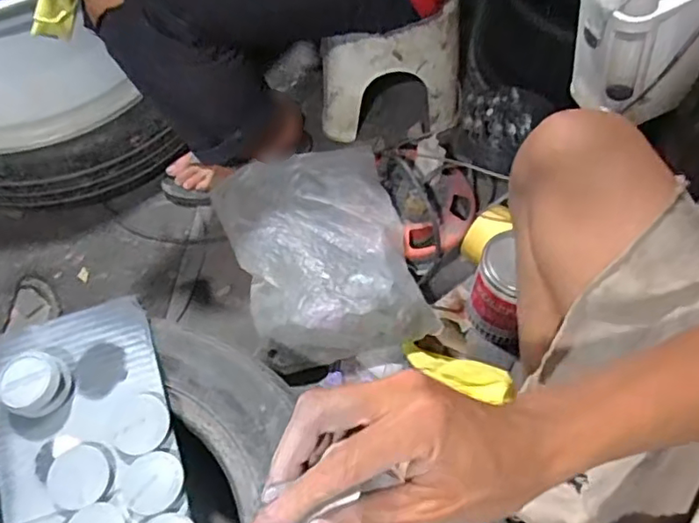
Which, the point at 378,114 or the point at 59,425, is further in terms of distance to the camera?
the point at 378,114

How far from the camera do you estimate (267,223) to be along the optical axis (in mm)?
814

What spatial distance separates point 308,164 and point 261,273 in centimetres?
16.2

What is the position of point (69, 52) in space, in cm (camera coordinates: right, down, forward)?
(-37.1, -27.7, 78.2)

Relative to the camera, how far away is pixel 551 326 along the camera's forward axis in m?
0.502

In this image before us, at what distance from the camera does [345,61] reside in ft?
3.009

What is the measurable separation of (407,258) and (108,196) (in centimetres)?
51.1

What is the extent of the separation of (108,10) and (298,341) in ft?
1.421

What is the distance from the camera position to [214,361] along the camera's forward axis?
634 mm

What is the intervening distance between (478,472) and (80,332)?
49.6 centimetres

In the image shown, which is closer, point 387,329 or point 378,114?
point 387,329

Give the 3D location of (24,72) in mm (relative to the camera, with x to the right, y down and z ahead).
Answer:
(-439, -255, 797)

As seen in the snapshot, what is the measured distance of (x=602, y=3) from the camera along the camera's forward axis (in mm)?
564

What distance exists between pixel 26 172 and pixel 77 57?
0.664 feet

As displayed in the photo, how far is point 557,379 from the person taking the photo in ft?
1.621

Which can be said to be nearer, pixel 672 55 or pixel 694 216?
pixel 694 216

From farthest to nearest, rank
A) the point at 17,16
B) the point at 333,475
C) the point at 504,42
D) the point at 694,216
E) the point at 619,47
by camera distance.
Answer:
the point at 504,42 → the point at 17,16 → the point at 619,47 → the point at 694,216 → the point at 333,475

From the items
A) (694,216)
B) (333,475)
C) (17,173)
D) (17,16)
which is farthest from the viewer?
(17,173)

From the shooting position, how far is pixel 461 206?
35.47 inches

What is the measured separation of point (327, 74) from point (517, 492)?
0.842 metres

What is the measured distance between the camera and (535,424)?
32.5 centimetres

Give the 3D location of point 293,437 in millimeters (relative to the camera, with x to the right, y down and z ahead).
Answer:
(-28, 90, 301)

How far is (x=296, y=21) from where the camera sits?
0.798 meters
